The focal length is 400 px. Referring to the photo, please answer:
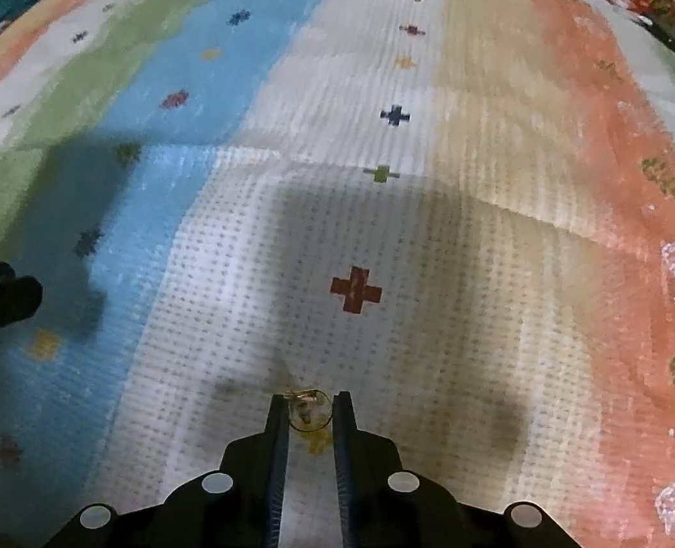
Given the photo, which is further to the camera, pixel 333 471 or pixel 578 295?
pixel 578 295

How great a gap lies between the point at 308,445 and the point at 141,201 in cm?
14.6

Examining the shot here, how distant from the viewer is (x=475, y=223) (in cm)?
17.3

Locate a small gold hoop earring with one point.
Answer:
[307,409]

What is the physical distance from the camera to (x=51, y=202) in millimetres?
192

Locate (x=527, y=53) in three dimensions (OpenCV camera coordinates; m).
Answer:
(0.152, -0.179, 0.255)

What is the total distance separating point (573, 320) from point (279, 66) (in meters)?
0.226

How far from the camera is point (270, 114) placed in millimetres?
212

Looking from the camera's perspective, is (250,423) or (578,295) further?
(578,295)

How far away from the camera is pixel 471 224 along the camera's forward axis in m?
0.173

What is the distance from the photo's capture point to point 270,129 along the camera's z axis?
0.205 meters

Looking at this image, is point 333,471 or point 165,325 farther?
point 165,325

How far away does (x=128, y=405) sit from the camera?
141 mm

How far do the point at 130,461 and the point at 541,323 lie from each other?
18.0 centimetres

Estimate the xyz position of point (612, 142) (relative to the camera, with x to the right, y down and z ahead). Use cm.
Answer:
(18.7, -9.4, 21.2)

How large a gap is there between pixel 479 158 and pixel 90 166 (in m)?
0.224

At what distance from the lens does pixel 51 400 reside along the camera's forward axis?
0.462 feet

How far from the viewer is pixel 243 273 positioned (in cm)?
16.4
